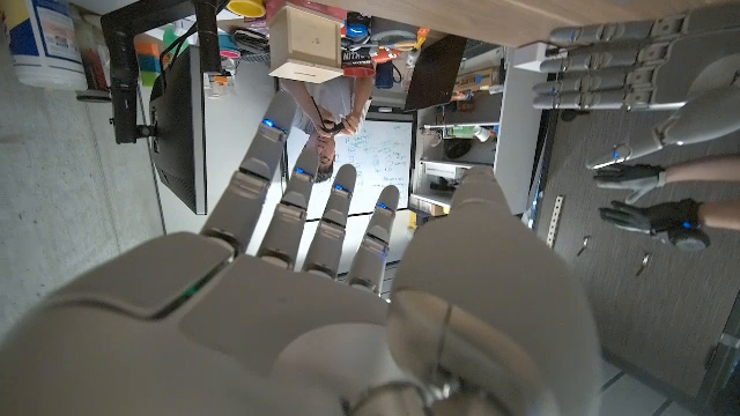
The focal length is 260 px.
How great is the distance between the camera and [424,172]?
254.0cm

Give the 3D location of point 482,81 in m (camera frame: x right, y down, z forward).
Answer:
(0.809, -0.843, 1.759)

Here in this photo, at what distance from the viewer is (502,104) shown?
66.72 inches

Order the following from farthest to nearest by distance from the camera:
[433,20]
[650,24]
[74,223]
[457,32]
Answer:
[74,223]
[457,32]
[433,20]
[650,24]

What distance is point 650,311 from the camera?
5.155ft

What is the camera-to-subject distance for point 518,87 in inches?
67.14

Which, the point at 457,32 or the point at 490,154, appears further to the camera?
the point at 490,154

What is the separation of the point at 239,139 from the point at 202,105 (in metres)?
1.617

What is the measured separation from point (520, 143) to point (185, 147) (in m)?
2.004

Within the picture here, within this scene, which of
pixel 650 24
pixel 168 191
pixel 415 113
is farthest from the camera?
pixel 415 113

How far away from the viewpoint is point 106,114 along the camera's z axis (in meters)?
1.280

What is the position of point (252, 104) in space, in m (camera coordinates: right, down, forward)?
(-0.899, -0.812, 2.051)

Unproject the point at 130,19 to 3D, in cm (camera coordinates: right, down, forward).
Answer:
(-47.1, -36.2, 51.4)

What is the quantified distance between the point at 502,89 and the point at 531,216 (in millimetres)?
939

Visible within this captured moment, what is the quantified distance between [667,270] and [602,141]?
2.568 ft

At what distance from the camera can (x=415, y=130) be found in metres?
2.341

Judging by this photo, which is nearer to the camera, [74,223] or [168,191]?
[74,223]

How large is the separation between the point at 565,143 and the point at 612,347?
4.387ft

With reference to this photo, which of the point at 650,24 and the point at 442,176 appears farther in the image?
the point at 442,176

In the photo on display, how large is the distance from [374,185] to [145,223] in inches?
64.78

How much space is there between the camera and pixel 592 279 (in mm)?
1790

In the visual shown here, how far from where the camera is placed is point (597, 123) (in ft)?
5.380

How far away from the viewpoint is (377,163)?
225.9 cm
